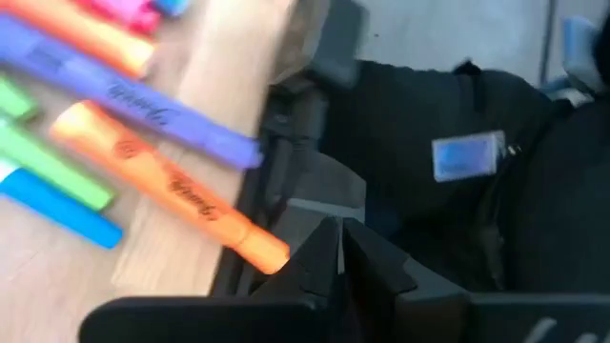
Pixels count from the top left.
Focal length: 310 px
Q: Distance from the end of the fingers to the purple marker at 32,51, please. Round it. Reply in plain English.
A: The gap between the jaw tips and the purple marker at 32,51 is about 14 cm.
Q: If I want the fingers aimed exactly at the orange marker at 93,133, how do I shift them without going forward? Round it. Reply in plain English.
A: The end effector points straight at the orange marker at 93,133 after shifting 11 cm to the left and 3 cm up.
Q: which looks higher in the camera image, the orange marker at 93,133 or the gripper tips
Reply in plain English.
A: In the camera image, the orange marker at 93,133 appears higher than the gripper tips.
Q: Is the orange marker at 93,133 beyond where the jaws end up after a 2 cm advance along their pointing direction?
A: Yes
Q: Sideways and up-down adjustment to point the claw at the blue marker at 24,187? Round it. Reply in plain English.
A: The end effector points straight at the blue marker at 24,187 after shifting 13 cm to the left and 1 cm up.
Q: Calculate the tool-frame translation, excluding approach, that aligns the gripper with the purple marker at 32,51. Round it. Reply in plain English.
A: The sideways and vertical offset from the gripper's axis to the purple marker at 32,51 is 13 cm to the left and 6 cm up.
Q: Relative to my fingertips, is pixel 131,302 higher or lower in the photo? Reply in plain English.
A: In the photo, pixel 131,302 appears lower than the fingertips.
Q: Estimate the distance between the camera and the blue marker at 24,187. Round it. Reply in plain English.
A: The estimated depth of the blue marker at 24,187 from the camera is 12 cm.
